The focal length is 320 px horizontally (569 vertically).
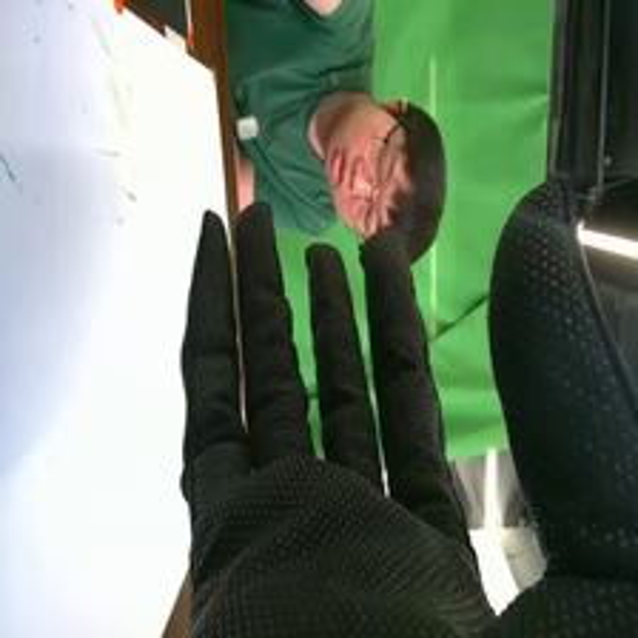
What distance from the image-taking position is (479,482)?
11.156 feet

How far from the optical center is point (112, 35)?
242 millimetres

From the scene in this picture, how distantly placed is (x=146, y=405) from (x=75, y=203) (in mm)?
105

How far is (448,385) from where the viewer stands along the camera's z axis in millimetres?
1488

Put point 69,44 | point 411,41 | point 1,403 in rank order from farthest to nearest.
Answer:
point 411,41 → point 69,44 → point 1,403

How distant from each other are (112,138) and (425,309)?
4.438 feet

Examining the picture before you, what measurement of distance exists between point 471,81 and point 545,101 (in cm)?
31.1

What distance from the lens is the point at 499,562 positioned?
3356 mm

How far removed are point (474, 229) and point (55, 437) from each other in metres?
1.46

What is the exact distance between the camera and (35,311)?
177 mm

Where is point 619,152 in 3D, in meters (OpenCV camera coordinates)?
(1.893, -0.589, 2.034)

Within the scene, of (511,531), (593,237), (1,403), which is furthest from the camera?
(511,531)

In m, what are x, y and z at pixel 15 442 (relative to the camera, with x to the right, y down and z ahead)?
(-0.158, 0.037, 0.165)

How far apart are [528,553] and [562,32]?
2.67 metres

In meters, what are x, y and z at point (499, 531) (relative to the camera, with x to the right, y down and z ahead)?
(1.861, 1.264, 3.346)

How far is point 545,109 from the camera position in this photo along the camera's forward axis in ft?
4.31

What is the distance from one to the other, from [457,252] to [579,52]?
5.237ft

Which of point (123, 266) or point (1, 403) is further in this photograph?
point (123, 266)

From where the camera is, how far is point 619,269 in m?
1.93

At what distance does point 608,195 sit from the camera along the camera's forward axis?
7.064 ft

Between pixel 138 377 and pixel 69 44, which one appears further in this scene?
pixel 138 377

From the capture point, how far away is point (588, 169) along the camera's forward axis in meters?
2.26
